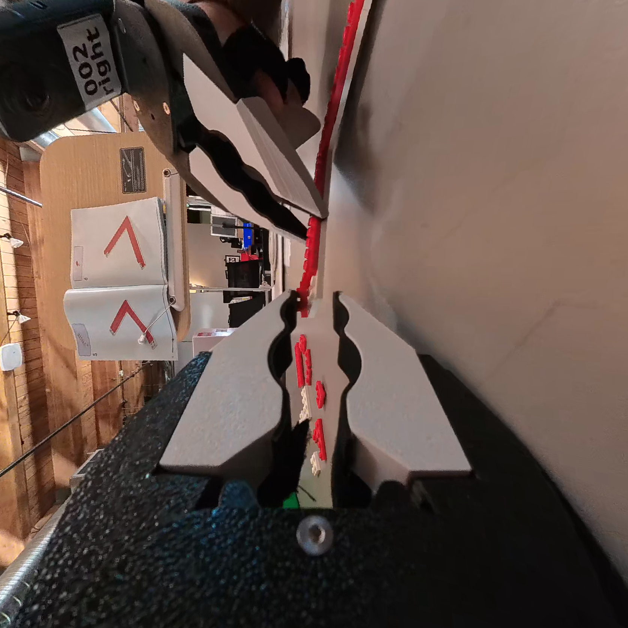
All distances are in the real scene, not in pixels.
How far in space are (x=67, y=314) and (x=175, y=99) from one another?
44.5 cm

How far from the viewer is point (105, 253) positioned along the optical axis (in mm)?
473

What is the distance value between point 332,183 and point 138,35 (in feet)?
0.420

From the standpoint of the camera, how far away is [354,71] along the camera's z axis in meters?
0.170

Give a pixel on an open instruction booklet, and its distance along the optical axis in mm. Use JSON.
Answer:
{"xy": [119, 280], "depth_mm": 467}

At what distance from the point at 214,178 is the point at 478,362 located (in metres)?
0.179

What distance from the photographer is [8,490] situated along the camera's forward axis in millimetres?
2874

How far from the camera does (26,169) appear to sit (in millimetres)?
3744

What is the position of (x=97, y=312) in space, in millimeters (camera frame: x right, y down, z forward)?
(-338, -2, 469)

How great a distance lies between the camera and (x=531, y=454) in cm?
6.7

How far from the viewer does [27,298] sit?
371.7 centimetres

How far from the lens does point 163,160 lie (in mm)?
477

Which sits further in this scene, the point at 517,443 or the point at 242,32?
the point at 242,32

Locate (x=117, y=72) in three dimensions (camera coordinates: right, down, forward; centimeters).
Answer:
(-12.1, -14.8, 19.1)

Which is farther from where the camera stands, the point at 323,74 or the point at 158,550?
the point at 323,74

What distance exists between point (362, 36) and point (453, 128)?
0.108m

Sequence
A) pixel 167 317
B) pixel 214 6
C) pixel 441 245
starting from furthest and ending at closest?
pixel 167 317
pixel 214 6
pixel 441 245

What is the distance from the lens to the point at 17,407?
295.2 centimetres
